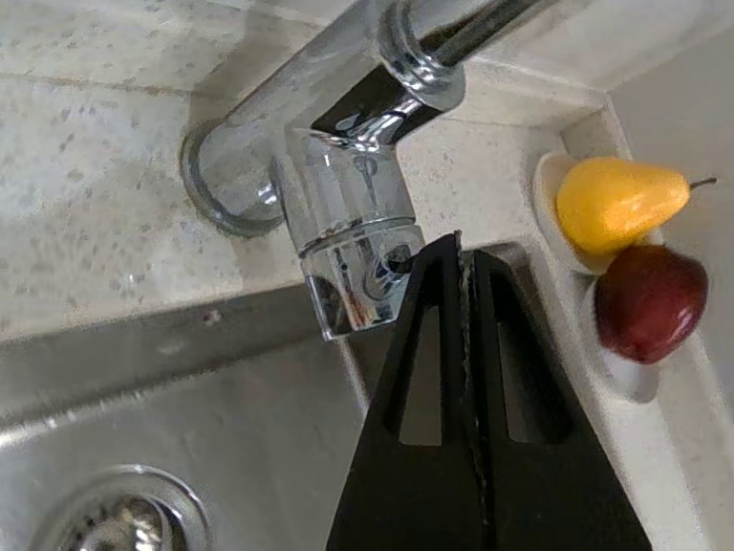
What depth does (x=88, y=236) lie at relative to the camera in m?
0.223

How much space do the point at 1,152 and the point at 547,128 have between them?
41.3cm

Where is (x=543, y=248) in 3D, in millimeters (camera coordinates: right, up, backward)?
(133, 20, -460)

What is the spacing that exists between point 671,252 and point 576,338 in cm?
9.7

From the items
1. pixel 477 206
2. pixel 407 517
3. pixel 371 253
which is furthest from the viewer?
pixel 477 206

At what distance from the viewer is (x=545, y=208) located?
1.518ft

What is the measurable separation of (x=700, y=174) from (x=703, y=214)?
32mm

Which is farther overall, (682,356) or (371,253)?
(682,356)

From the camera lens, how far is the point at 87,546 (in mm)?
381

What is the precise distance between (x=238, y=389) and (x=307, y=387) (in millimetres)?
66

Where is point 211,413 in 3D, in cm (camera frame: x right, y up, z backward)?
(-11.3, -10.2, -45.9)

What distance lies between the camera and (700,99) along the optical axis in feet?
1.560

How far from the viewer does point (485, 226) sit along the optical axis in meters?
0.419

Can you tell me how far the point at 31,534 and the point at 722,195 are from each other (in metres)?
0.527

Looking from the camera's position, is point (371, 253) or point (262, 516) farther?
point (262, 516)

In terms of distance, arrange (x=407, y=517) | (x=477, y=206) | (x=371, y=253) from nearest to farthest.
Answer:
1. (x=407, y=517)
2. (x=371, y=253)
3. (x=477, y=206)

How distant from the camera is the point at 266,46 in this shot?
0.267 metres

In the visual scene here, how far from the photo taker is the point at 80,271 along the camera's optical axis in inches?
8.52

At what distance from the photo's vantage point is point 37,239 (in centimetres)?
20.9

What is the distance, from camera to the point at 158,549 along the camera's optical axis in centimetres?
41.0

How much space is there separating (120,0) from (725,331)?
47.5 cm

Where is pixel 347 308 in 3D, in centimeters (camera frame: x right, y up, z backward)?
(-0.6, -1.2, -21.7)

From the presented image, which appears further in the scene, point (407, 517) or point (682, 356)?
point (682, 356)
